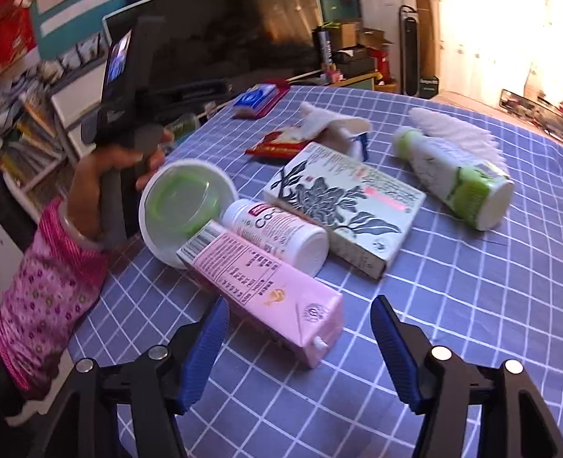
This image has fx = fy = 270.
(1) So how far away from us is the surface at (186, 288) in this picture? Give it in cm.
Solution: About 22.0 cm
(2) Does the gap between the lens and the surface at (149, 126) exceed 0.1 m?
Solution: Yes
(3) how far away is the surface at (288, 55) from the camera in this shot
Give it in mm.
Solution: About 1630 mm
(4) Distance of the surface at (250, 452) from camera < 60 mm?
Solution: No
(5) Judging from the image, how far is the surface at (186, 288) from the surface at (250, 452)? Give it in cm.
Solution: About 14.5 cm
